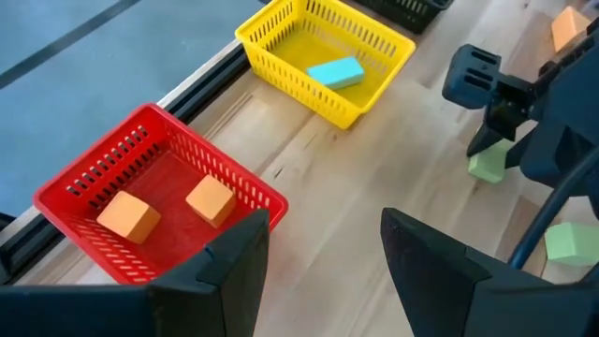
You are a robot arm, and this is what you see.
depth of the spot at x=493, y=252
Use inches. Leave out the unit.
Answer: 11.1
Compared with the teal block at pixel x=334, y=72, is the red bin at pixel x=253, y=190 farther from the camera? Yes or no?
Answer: No.
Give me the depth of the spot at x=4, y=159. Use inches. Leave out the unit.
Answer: 44.8
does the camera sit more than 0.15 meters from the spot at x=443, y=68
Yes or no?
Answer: Yes.
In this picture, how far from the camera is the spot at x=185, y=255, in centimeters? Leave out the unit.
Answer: 25.9
